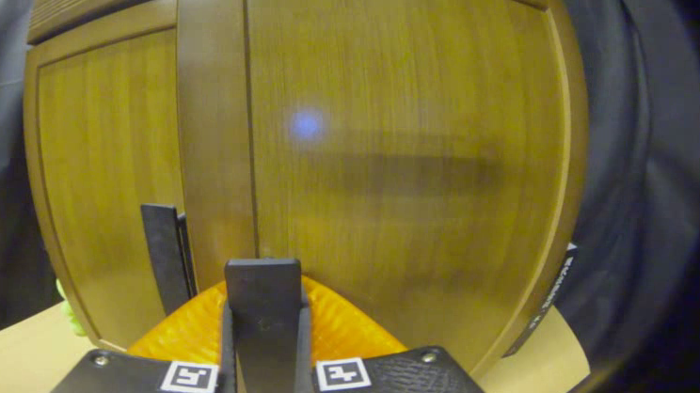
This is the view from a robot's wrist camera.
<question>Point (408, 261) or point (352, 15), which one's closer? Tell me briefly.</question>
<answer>It looks like point (352, 15) is nearer.</answer>
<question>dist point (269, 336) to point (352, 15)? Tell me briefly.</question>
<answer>Close to 18 centimeters.</answer>
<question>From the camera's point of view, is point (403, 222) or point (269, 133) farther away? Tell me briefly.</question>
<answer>Looks like point (403, 222).</answer>
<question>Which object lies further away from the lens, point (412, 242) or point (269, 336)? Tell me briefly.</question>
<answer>Point (412, 242) is deeper.</answer>
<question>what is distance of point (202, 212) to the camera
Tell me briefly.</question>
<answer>The depth is 14 centimeters.</answer>
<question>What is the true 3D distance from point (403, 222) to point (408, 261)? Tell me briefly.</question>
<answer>3 centimeters</answer>
